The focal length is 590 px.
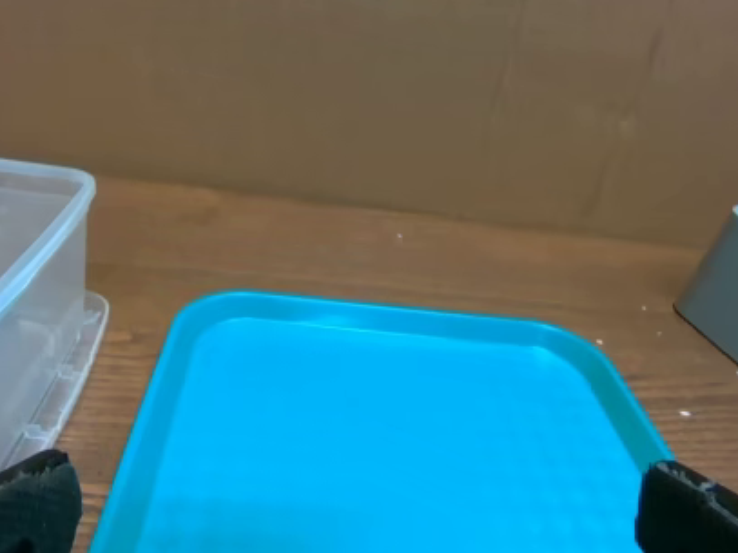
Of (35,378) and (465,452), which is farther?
(465,452)

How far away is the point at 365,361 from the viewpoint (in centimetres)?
39.3

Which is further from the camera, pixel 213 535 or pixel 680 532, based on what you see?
pixel 213 535

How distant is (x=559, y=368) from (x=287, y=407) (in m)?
0.200

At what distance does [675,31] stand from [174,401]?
1.836ft

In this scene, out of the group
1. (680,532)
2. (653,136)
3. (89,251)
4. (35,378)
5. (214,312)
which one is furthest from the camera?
(653,136)

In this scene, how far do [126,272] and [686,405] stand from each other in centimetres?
41.8

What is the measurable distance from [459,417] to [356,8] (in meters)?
0.373

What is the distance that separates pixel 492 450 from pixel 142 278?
27.7cm

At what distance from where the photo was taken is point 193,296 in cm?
42.9

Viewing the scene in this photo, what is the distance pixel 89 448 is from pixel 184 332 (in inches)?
3.66

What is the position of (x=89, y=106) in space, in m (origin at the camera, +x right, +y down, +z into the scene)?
(-0.263, -0.161, 0.548)

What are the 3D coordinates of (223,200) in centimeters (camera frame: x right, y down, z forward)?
(-14.3, -7.5, 57.9)

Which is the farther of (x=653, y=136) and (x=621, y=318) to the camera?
(x=653, y=136)

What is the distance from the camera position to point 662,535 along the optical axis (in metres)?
0.089

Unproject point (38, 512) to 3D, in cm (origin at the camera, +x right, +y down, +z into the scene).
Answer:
(-4.7, 3.4, 8.3)

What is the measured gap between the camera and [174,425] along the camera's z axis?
31.6cm

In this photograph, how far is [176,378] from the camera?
34.1 centimetres

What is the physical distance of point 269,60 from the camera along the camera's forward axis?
54.3 cm

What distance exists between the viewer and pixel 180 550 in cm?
25.4

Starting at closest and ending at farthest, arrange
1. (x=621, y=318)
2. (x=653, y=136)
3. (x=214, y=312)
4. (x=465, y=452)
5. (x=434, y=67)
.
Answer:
(x=465, y=452)
(x=214, y=312)
(x=621, y=318)
(x=434, y=67)
(x=653, y=136)

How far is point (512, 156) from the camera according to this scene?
0.616 metres

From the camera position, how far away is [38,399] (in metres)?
0.301
